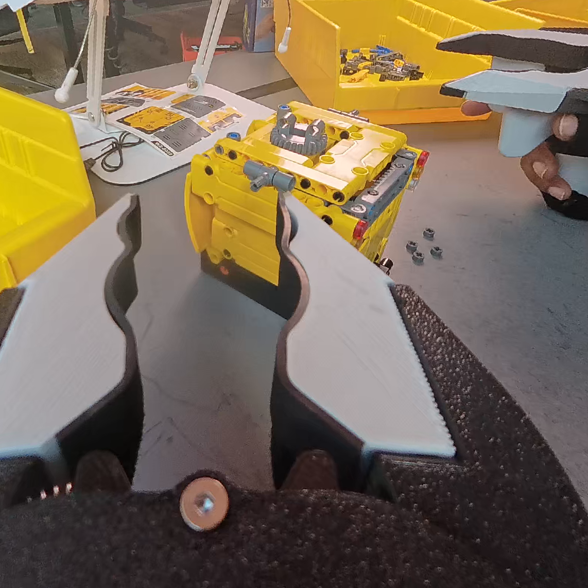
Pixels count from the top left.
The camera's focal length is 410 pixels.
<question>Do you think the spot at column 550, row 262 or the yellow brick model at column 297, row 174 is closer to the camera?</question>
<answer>Of the spot at column 550, row 262 and the yellow brick model at column 297, row 174, nearest the camera position is the yellow brick model at column 297, row 174.</answer>
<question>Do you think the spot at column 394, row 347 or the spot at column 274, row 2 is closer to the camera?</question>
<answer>Of the spot at column 394, row 347 and the spot at column 274, row 2, nearest the camera position is the spot at column 394, row 347.</answer>
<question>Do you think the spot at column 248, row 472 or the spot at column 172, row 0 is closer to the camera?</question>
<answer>Of the spot at column 248, row 472 and the spot at column 172, row 0, nearest the camera position is the spot at column 248, row 472.</answer>
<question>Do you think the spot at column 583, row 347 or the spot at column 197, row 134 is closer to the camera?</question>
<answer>Of the spot at column 583, row 347 and the spot at column 197, row 134, nearest the camera position is the spot at column 583, row 347.</answer>
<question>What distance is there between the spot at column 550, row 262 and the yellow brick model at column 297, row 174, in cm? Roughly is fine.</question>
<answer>distance from the spot at column 550, row 262 to the yellow brick model at column 297, row 174 is roughly 23cm</answer>
